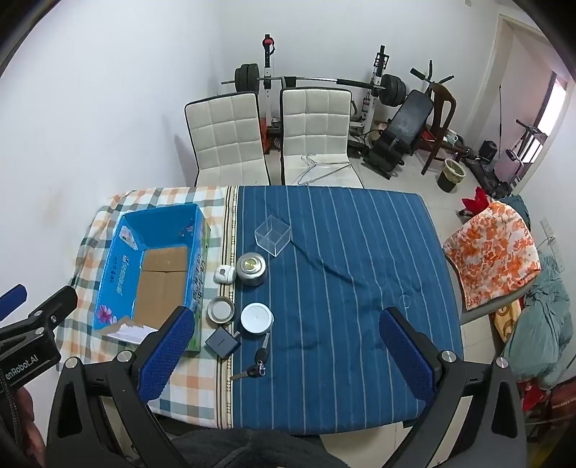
- Find the distance between the spot at pixel (x=320, y=92) and the camera.
[1] 96 cm
[2] 152 cm
- 1
- Along the viewing direction, how far away is the spot at pixel (x=156, y=394)?
[1] 9 cm
[2] 6 cm
[3] 5 cm
- 2
- How far does the camera sit from the spot at pixel (x=354, y=147)?
[1] 192 cm
[2] 845 cm
[3] 92 cm
[4] 403 cm
- 1
- As seen in the photo, which lies farther from the camera: the spot at pixel (x=389, y=168) or the spot at pixel (x=471, y=257)?
[1] the spot at pixel (x=471, y=257)
[2] the spot at pixel (x=389, y=168)
- 2
- camera to the spot at pixel (x=466, y=191) distance pls
[1] 176 cm
[2] 375 cm
- 1
